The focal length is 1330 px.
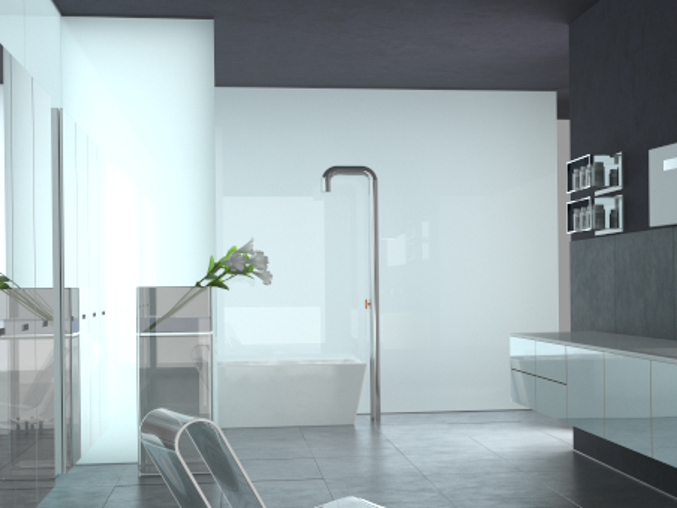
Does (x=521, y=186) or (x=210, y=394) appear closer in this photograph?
(x=210, y=394)

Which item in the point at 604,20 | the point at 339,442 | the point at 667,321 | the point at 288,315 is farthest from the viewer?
the point at 288,315

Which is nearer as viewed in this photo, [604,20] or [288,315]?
[604,20]

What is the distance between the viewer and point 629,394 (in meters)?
7.45

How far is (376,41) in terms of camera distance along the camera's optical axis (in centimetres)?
1259

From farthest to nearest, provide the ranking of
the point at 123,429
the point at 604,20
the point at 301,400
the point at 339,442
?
the point at 301,400
the point at 339,442
the point at 123,429
the point at 604,20

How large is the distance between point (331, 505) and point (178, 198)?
4964mm

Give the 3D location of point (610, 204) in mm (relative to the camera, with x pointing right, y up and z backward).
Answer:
(2093, 382, -10106)

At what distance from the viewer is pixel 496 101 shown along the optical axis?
51.2 feet

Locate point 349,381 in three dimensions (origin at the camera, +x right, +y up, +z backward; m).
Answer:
(0.13, -1.36, -14.18)

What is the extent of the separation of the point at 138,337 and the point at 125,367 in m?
0.85

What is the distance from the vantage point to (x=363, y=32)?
39.8 ft

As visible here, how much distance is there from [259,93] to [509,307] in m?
3.82

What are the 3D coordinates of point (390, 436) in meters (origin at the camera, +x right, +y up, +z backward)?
(0.51, -1.80, -13.01)

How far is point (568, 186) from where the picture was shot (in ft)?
35.5

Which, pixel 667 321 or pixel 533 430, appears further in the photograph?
pixel 533 430

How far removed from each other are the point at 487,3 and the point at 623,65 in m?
1.40

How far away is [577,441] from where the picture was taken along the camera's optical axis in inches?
454

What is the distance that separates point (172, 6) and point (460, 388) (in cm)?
631

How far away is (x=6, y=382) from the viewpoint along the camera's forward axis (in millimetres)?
6092

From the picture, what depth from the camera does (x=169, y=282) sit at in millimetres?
11432

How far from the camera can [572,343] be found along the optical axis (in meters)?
8.73

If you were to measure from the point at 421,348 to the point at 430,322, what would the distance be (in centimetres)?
32
